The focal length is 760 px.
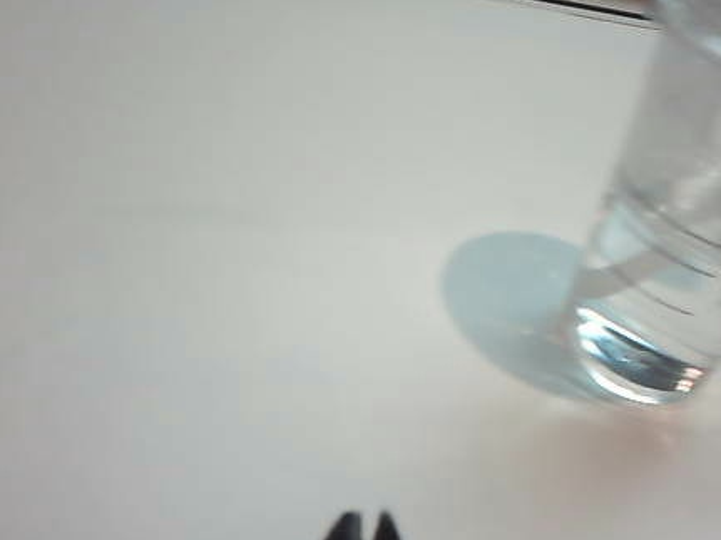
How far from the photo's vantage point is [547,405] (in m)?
0.291

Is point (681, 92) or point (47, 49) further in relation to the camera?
point (47, 49)

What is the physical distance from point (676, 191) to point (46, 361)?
0.711ft

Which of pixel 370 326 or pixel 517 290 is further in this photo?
pixel 517 290

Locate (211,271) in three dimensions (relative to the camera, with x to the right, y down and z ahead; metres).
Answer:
(-0.059, 0.000, 0.313)

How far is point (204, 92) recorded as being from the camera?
415mm

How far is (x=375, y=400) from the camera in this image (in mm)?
278

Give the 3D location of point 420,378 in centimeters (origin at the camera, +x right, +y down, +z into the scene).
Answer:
(2.3, 4.1, 29.0)

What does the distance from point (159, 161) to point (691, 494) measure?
0.266 meters

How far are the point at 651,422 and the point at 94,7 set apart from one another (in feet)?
1.266

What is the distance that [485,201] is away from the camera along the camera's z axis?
0.390m

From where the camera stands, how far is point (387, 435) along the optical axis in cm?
26.7

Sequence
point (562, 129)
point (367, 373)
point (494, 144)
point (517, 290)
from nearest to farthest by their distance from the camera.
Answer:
point (367, 373) < point (517, 290) < point (494, 144) < point (562, 129)

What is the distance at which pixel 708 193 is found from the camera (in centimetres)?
23.7

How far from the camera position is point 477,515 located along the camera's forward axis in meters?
0.249

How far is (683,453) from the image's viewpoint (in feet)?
0.935

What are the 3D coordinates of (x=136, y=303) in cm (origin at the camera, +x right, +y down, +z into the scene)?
(-8.2, 1.2, 29.3)

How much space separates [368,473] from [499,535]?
4.6cm

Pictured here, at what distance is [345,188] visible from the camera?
0.375 meters

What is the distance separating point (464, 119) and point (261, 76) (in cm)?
12.1

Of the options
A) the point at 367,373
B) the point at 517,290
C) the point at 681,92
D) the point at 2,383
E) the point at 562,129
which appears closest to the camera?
the point at 681,92

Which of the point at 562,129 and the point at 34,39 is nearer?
the point at 34,39

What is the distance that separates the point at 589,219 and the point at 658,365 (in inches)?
4.93
